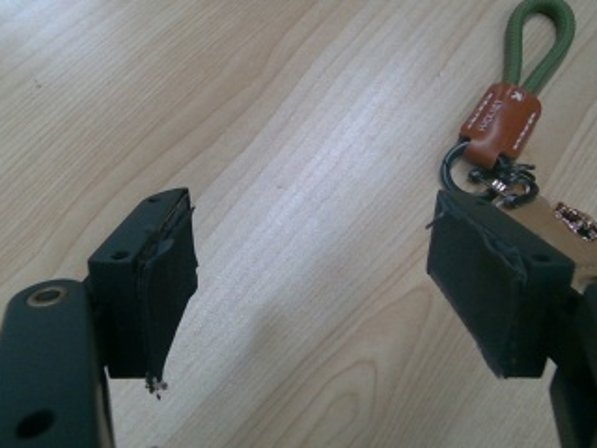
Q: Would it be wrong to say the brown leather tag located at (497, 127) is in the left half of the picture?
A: yes
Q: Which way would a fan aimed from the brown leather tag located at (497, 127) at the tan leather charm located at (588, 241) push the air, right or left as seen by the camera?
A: right
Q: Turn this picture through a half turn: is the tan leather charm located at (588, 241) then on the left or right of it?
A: left
